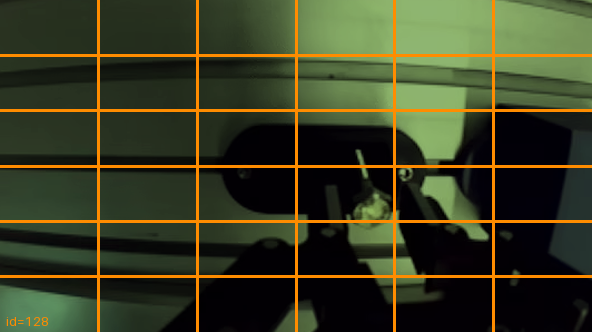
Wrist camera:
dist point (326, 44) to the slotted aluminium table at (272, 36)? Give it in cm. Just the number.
2.7
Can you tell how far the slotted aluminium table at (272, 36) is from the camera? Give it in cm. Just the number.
20.4
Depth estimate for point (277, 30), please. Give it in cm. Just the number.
20.4
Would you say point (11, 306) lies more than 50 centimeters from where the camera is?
No
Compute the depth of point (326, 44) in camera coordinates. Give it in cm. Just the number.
20.6
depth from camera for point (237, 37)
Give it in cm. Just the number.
20.4
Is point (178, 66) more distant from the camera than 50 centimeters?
No
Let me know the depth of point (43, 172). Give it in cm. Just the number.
22.0
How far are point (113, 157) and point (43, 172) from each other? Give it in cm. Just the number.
4.6
